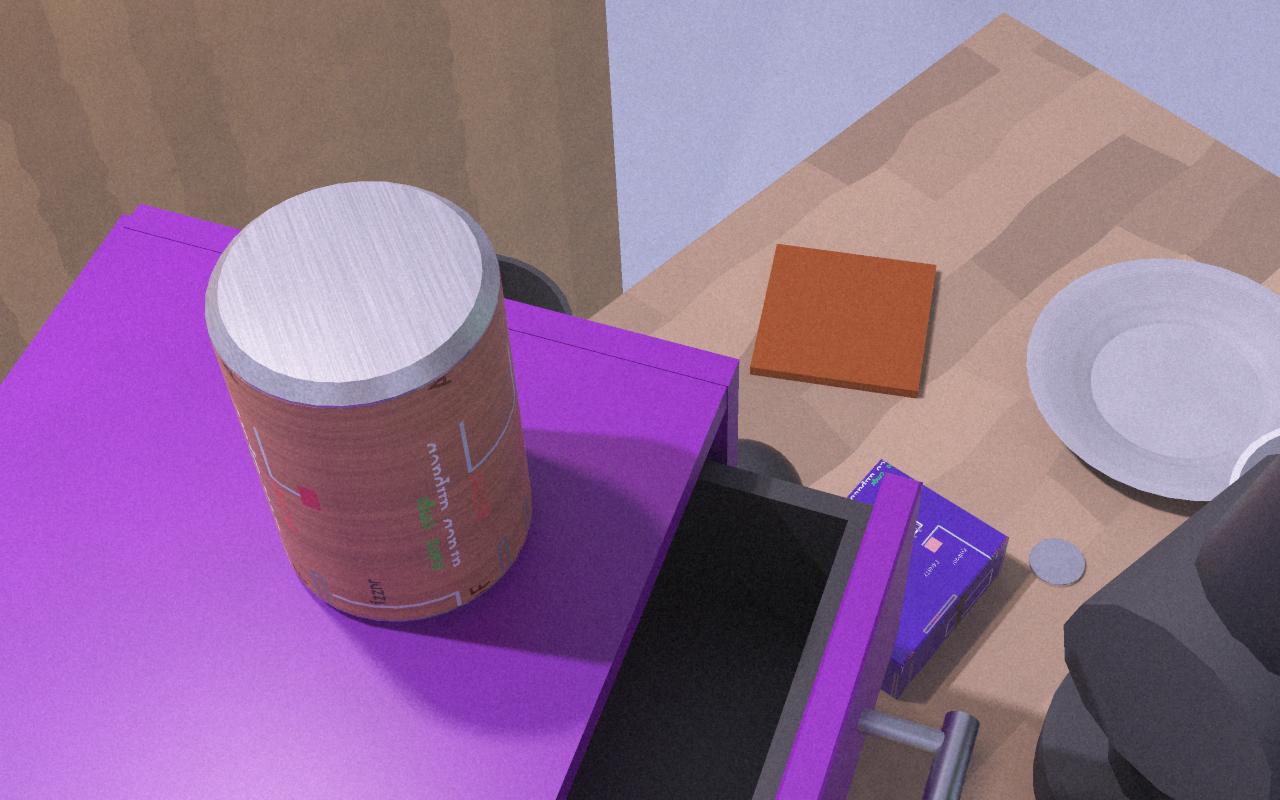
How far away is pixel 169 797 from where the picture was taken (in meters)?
0.483

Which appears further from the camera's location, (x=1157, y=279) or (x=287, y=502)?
(x=1157, y=279)

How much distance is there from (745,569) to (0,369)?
0.675m

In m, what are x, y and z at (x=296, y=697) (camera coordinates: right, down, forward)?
(-0.096, 0.083, 0.500)

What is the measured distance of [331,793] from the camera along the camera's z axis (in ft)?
1.582

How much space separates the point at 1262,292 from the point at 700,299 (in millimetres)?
268

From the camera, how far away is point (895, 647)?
730 millimetres

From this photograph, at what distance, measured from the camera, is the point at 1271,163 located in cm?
199.6

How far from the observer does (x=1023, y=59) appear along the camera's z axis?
0.979m

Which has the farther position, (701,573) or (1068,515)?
(1068,515)

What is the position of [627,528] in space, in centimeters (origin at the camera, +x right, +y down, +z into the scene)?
(-0.4, 3.8, 53.0)

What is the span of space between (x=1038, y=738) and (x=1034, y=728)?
13mm

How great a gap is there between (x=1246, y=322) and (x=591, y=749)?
42.1 cm

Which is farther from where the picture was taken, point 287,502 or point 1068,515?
point 1068,515

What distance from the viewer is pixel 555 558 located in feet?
1.721

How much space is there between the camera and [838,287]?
0.878 meters

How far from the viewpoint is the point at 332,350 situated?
43.3 centimetres
